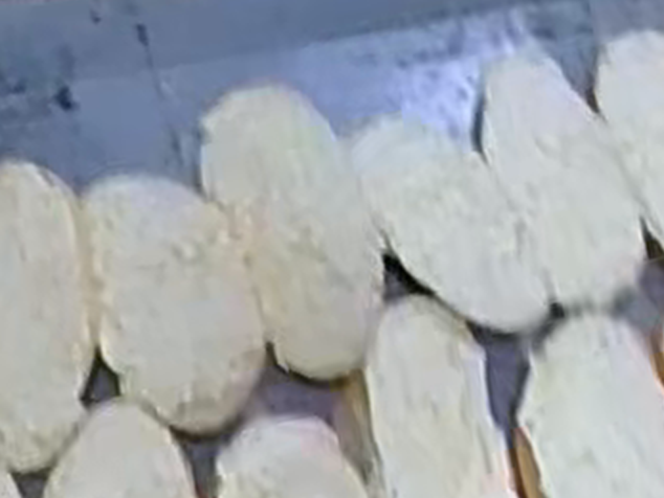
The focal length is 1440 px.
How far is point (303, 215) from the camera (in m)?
0.417
